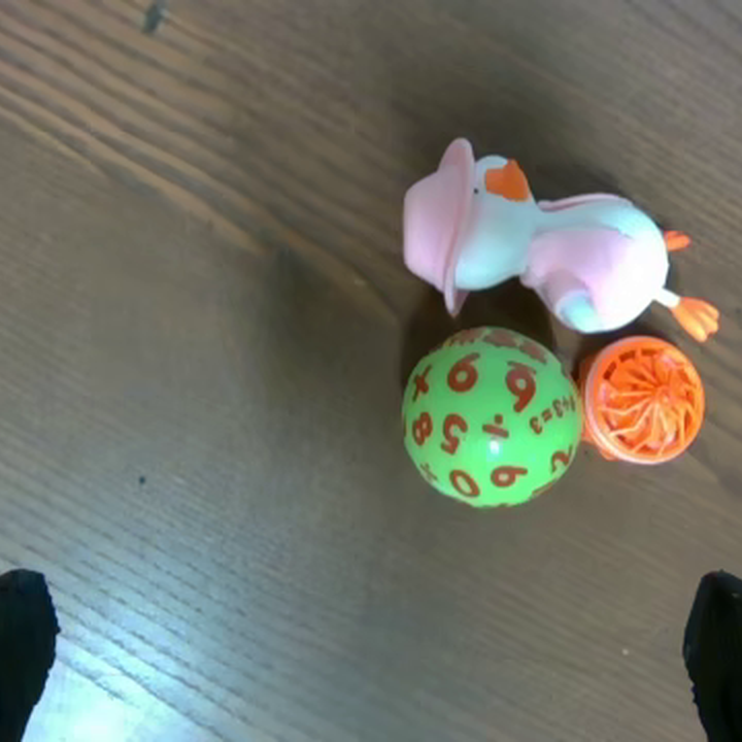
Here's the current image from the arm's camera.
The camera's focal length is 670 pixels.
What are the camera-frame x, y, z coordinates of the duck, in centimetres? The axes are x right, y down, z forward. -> (8.3, -4.7, 25.0)
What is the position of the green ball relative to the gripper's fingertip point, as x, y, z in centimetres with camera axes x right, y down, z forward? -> (4.4, -2.1, 12.5)
